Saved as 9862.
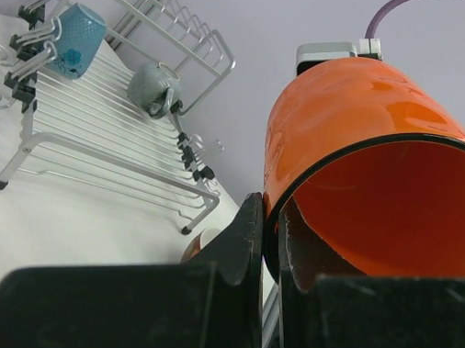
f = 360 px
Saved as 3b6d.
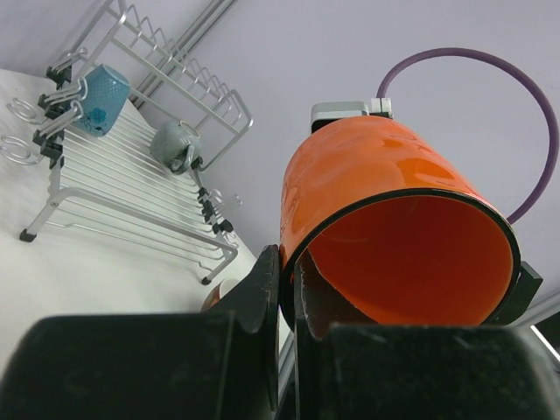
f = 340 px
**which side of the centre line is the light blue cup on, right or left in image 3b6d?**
left

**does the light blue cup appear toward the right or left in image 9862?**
left

